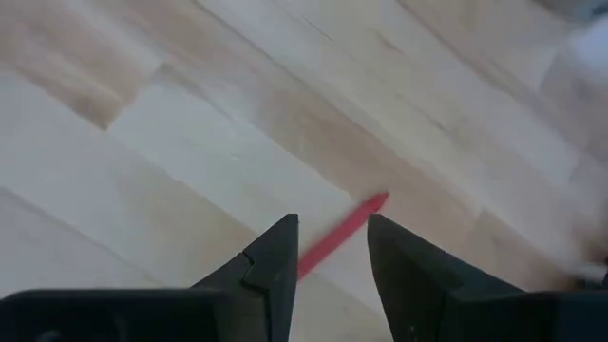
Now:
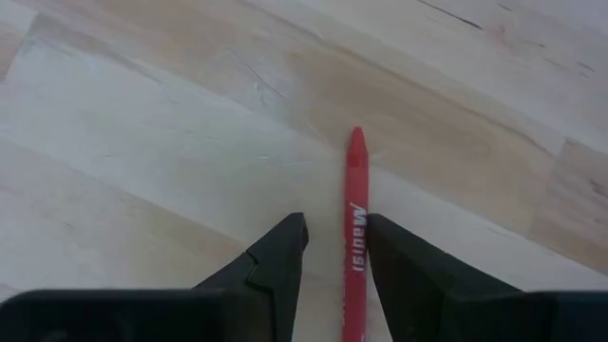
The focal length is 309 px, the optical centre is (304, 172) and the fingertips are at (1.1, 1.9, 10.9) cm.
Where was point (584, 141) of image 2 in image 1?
[493, 211]
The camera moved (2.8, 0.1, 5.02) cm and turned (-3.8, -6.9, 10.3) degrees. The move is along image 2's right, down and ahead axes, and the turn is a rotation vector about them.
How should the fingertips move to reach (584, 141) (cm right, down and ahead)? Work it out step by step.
Match in image 1: (493, 211)
Lens distortion: small
With the camera's turn undone = (493, 211) rotated by (3.8, 6.9, -10.3) degrees = (550, 152)
Shift in x = 550 - 584 = -34 px
Pixels from centre = 550 - 304 = 246 px
Depth = (focal length × move right - pixels from centre × move ahead) / shift = (309 × 2.8 - 246 × 5.02) / (-34) = (865.2 - 1234.92) / (-34) = -369.72 / (-34) = 10.9 cm
Right of the camera = (x - centre x) × depth / focal length = (584 - 304) × 10.9 / 309 = 9.9 cm
Down from the camera = (y - centre y) × depth / focal length = (141 - 172) × 10.9 / 309 = -1.1 cm
From the fingertips = (right, down, depth) - fingertips = (9.9, -1.1, 10.9) - (1.1, 1.9, 10.9) = (8.8, -3.0, 0.0) cm
Between the fingers? no
